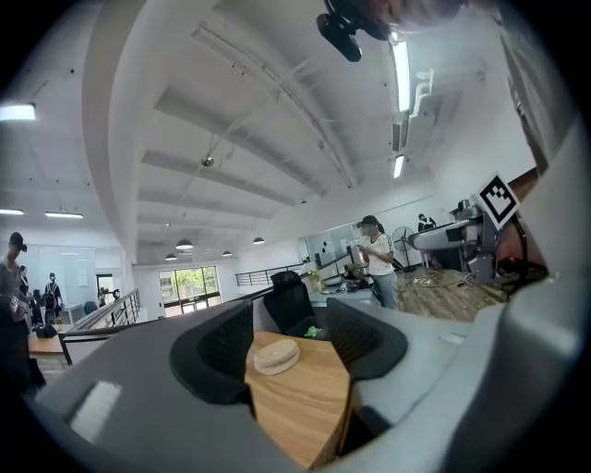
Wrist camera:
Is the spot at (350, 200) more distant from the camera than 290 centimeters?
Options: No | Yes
Yes
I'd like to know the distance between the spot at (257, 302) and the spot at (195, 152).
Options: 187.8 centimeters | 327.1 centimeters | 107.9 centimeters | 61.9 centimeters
327.1 centimeters
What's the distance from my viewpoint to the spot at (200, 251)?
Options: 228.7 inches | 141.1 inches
228.7 inches
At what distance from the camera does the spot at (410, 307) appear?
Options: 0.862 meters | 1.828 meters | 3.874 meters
1.828 meters
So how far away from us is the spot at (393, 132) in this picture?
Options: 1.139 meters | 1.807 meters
1.807 meters
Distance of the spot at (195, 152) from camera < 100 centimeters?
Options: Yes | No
No
